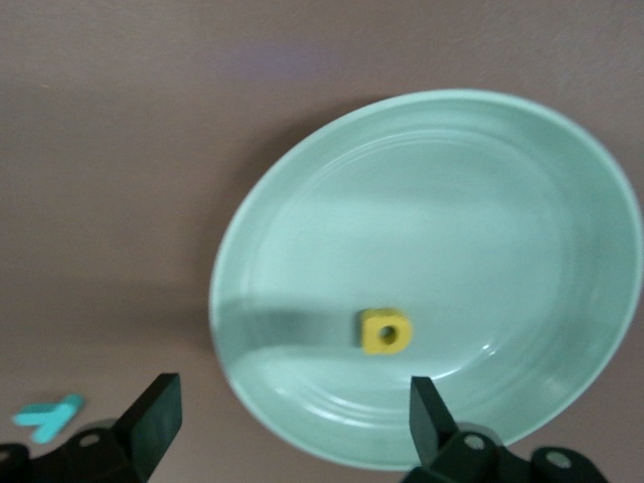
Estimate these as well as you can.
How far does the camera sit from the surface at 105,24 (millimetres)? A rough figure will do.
150 mm
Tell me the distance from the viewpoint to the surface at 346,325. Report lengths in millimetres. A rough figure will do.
204 mm
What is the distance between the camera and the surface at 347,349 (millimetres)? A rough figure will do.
210 mm
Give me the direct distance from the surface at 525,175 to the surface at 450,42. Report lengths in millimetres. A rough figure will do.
67 mm
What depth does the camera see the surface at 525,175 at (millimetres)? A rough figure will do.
175 mm
